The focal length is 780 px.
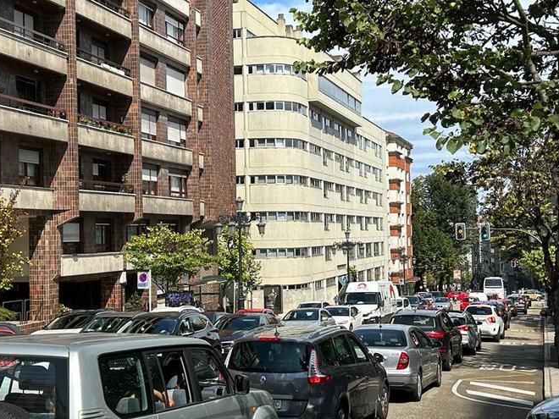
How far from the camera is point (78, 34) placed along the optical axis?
3622cm

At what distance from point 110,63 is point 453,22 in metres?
28.6

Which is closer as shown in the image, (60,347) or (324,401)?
(60,347)

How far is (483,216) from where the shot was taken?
117 feet

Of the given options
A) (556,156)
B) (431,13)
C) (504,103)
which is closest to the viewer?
(504,103)

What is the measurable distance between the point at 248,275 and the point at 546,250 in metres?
24.1

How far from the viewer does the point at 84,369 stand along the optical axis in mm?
5599

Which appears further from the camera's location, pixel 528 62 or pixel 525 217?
pixel 525 217

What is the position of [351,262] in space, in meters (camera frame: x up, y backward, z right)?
(-5.41, -78.76, 7.34)

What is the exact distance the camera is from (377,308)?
126 feet

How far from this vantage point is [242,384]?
25.8 feet

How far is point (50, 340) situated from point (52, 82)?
29.0 meters

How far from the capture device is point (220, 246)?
4957cm

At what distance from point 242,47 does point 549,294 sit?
32.2m

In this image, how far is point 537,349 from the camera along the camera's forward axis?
31488 millimetres

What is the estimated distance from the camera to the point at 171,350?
6.85 m

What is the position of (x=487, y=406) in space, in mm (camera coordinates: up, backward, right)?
(-4012, -15837, 4225)

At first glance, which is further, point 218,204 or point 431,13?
point 218,204

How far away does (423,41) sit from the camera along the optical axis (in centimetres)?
1153

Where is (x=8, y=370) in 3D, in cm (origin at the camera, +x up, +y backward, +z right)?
(-119, -569, -200)

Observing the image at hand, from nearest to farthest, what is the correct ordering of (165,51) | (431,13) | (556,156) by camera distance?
(431,13), (556,156), (165,51)

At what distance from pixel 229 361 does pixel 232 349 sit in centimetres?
22

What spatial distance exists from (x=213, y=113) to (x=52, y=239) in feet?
61.8
